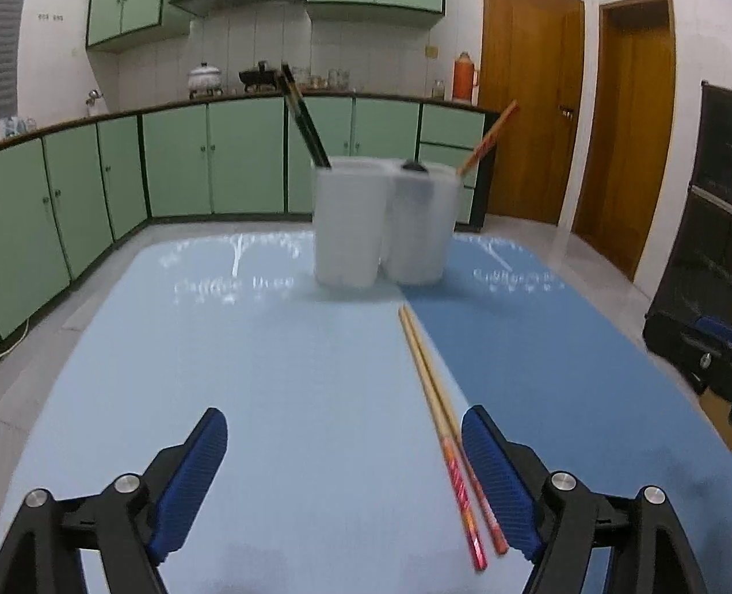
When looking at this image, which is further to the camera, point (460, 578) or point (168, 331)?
point (168, 331)

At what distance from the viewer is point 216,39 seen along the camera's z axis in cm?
184.2

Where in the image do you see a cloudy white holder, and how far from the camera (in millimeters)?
(385, 226), 349 millimeters

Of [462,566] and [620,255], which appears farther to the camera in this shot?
[620,255]

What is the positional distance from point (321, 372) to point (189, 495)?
0.597 ft

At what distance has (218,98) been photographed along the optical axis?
5.415 feet

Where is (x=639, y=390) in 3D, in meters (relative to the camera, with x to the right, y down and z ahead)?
(0.263, 0.084, 0.253)

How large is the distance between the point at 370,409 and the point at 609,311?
1.73m

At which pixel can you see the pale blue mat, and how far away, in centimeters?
(258, 413), 21.4 centimeters

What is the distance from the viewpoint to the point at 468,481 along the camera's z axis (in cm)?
17.9

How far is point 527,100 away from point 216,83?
7.177 ft

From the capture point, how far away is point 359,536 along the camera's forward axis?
0.15 m

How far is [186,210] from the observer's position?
6.487 ft

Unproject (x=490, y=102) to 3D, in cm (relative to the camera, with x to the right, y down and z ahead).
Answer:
(92.2, -142.4, 217.9)

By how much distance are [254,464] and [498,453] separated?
0.15m

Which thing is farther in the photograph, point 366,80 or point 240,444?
point 366,80

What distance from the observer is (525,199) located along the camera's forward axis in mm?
2570

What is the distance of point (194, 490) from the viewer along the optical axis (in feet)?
0.25

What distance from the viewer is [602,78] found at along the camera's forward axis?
6.198ft
